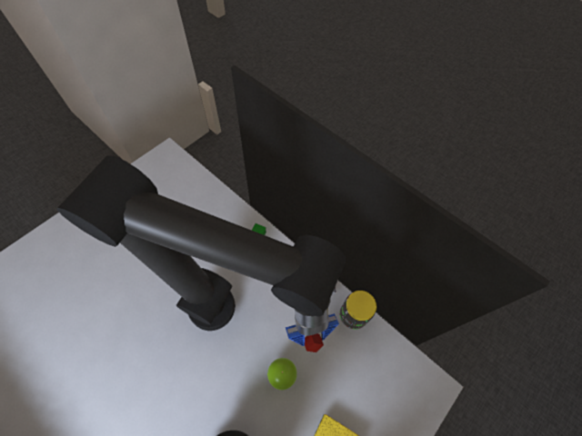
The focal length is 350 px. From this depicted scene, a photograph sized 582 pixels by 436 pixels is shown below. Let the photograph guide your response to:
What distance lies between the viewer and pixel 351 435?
0.84 m

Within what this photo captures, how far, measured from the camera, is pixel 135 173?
1.785 feet

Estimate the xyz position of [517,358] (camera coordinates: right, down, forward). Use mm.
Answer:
(1201, 743, 1836)

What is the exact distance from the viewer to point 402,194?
44.40 inches

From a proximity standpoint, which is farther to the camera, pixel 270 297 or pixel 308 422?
pixel 270 297

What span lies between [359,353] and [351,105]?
2158 millimetres

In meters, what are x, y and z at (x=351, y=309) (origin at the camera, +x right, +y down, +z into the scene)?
(0.158, 0.239, 0.907)

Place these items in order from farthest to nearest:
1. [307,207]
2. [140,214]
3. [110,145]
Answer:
[110,145] → [307,207] → [140,214]

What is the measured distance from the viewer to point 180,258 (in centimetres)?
70.8

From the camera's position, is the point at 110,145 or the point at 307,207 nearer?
the point at 307,207

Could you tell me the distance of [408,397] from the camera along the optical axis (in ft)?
3.00

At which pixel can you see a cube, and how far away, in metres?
(313,342), 0.751 metres

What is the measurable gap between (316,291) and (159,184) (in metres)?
0.84

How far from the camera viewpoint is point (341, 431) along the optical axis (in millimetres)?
846

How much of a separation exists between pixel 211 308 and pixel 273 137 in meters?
0.84

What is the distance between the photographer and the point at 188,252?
1.864 ft

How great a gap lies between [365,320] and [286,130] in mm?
790

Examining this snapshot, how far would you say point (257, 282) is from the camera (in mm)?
1050

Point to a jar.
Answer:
(357, 310)
